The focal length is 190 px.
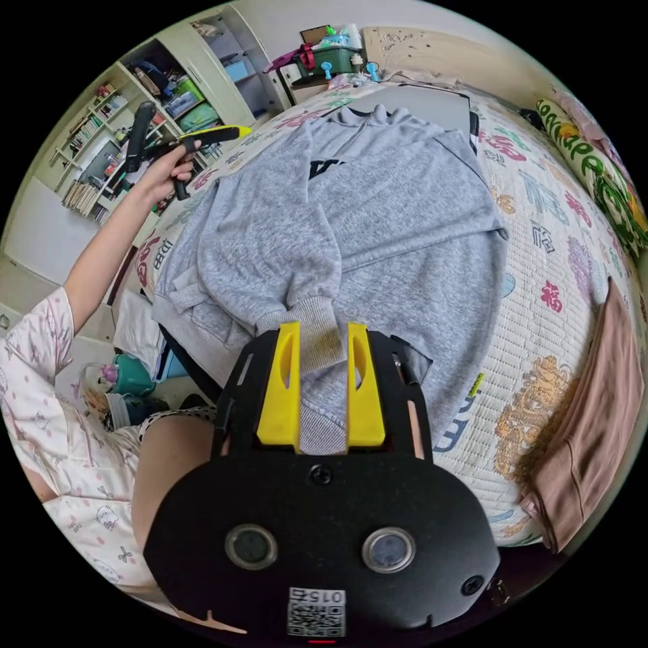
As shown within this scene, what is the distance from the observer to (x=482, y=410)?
267mm

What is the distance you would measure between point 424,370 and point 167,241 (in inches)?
42.93

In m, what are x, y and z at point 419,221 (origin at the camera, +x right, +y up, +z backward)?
(0.205, 0.232, -0.330)

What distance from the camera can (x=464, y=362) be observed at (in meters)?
0.280

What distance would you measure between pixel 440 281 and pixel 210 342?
0.505 meters

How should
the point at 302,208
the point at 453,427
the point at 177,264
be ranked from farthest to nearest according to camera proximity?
the point at 177,264
the point at 302,208
the point at 453,427

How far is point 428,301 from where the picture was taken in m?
0.293

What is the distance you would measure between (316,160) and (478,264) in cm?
55.4

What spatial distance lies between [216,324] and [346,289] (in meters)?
0.312

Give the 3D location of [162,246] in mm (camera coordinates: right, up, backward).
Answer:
(-763, 415, -676)

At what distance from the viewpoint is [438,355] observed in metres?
0.293

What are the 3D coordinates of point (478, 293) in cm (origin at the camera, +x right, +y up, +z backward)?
(30.8, 7.7, -29.5)

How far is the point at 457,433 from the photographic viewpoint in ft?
0.885

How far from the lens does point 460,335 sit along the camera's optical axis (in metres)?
0.293

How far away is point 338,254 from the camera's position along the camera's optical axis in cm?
33.7

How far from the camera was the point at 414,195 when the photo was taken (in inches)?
13.67

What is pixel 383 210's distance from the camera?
0.355 metres

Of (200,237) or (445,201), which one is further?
(200,237)

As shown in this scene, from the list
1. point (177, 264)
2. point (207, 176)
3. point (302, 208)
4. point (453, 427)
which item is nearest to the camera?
point (453, 427)

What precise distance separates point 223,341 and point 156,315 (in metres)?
0.461

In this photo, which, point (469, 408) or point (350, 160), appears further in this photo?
point (350, 160)

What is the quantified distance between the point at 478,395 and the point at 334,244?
0.396m
